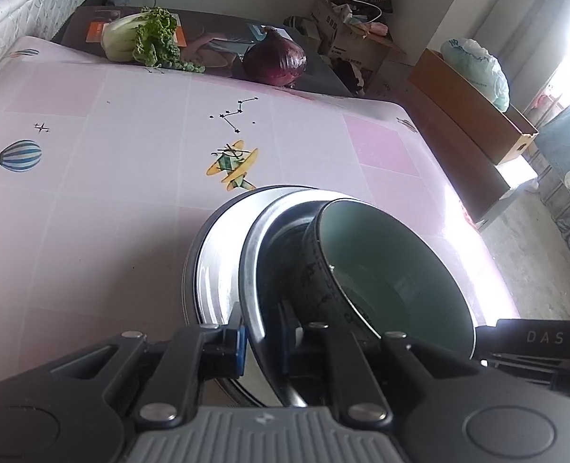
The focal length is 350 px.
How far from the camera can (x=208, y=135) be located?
1.122 ft

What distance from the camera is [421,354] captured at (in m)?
0.085

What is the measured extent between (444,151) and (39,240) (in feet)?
3.271

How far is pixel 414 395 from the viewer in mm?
67

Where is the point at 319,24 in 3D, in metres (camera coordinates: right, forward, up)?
(0.181, 1.489, 0.994)

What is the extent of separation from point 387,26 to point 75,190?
5.310 feet

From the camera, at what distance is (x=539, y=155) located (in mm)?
1959

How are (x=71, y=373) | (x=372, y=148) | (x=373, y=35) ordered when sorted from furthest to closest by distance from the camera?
(x=373, y=35) → (x=372, y=148) → (x=71, y=373)

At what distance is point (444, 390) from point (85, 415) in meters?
0.072

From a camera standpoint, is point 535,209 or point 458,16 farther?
point 535,209

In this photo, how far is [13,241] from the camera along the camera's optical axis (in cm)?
20.1

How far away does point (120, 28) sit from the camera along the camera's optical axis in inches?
16.31

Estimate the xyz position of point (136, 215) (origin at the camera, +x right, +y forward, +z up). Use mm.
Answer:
(-114, 256, 12)

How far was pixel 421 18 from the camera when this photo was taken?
1241mm

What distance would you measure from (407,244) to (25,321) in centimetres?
24.5

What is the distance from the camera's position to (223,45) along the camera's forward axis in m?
0.611

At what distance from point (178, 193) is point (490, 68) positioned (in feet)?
3.259

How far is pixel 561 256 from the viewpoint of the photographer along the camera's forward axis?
5.314 ft

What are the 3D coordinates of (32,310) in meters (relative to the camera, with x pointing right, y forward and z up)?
(-0.161, 0.181, -0.052)

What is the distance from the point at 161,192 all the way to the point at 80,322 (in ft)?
0.420

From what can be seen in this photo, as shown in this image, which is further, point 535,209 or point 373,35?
point 535,209

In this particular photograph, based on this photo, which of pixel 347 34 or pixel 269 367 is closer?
pixel 269 367

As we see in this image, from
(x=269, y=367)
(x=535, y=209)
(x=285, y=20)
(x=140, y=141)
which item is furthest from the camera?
(x=535, y=209)
